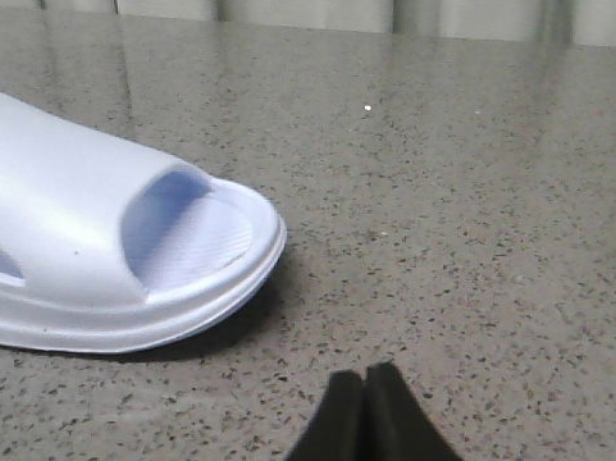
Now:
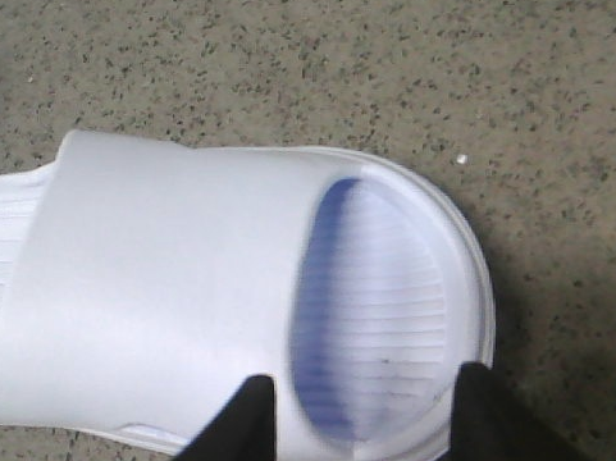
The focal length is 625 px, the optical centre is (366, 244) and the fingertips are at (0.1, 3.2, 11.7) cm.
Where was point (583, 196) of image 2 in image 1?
[358, 245]
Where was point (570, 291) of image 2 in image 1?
[339, 284]
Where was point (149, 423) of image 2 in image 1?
out of view
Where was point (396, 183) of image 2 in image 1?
[238, 187]
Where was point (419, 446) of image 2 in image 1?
[202, 295]
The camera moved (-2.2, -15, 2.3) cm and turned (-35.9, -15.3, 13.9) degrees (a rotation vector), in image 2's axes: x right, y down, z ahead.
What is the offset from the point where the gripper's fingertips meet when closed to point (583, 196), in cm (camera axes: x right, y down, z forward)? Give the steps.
Match in image 1: (358, 245)
Lens distortion: small
With the camera's turn undone = (358, 245) rotated by (35.9, 15.3, -13.9) degrees = (494, -236)
Disparity in y = -236 - 196 = -432 px
Pixels from centre = -236 - 244 = -480 px
Depth = (focal length × move down - pixels from centre × move ahead) / disparity = (625 × (-15) - (-480) × 2.3) / (-432) = (-9375 - (-1104)) / (-432) = -8271 / (-432) = 19.1 cm
Right of the camera = (x - centre x) × depth / focal length = (583 - 366) × 19.1 / 625 = 6.6 cm
Down from the camera = (y - centre y) × depth / focal length = (196 - 244) × 19.1 / 625 = -1.5 cm
From the fingertips = (right, down, depth) - fingertips = (6.6, -1.5, 19.1) - (0.1, 3.2, 11.7) = (6.5, -4.7, 7.4) cm
Between the fingers? no
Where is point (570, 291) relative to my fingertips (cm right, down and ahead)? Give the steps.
Match in image 1: (339, 284)
Lens distortion: small
With the camera's turn undone = (339, 284) rotated by (35.9, 15.3, -13.9) degrees = (480, -171)
Disparity in y = -171 - 291 = -462 px
Pixels from centre = -171 - 244 = -415 px
Depth = (focal length × move down - pixels from centre × move ahead) / disparity = (625 × (-15) - (-415) × 2.3) / (-462) = (-9375 - (-954.5)) / (-462) = -8420.5 / (-462) = 18.2 cm
Right of the camera = (x - centre x) × depth / focal length = (570 - 366) × 18.2 / 625 = 5.9 cm
Down from the camera = (y - centre y) × depth / focal length = (291 - 244) × 18.2 / 625 = 1.4 cm
From the fingertips = (right, down, depth) - fingertips = (5.9, 1.4, 18.2) - (0.1, 3.2, 11.7) = (5.8, -1.8, 6.5) cm
Between the fingers? no
